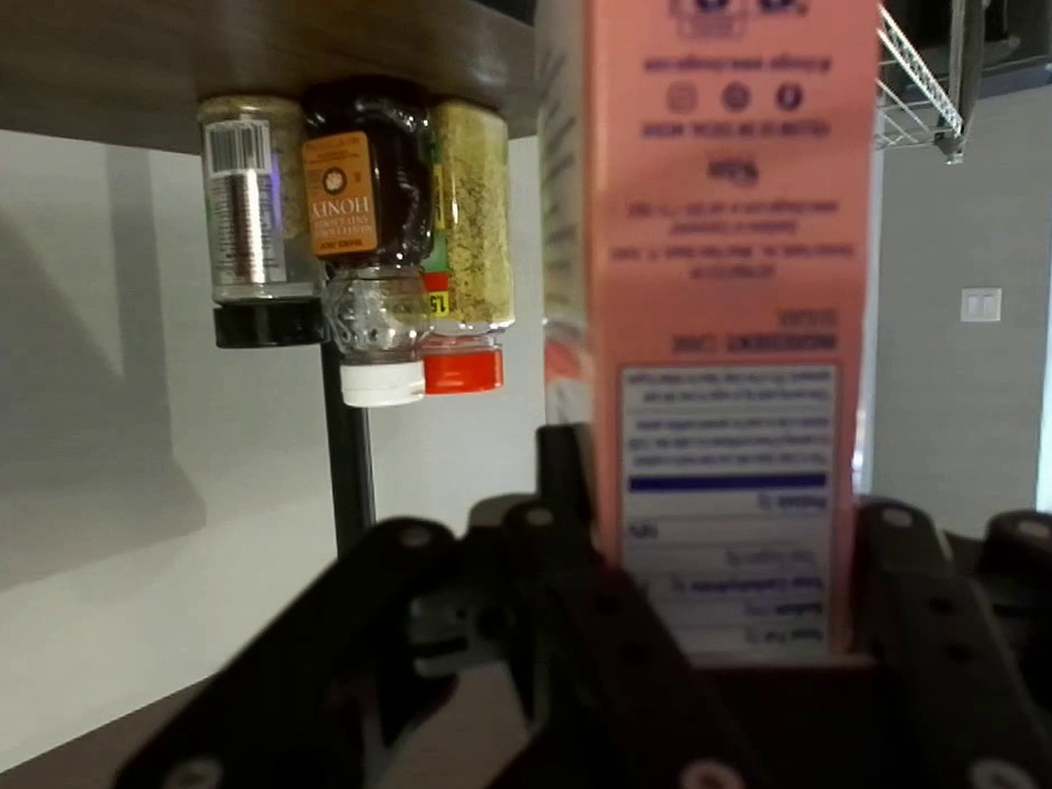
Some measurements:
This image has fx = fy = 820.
[request] In the real world, how long is the spice jar located at x=467, y=266? Tell me briefly.
[reply] Maybe 14.4 centimeters.
[request] Tell me the distance between the camera and the spice jar located at x=467, y=266. Answer in a sentence.
[reply] I'd say 41.3 centimeters.
[request] Find the distance between the box and the camera. Tell me briefly.
[reply] Roughly 10.8 centimeters.
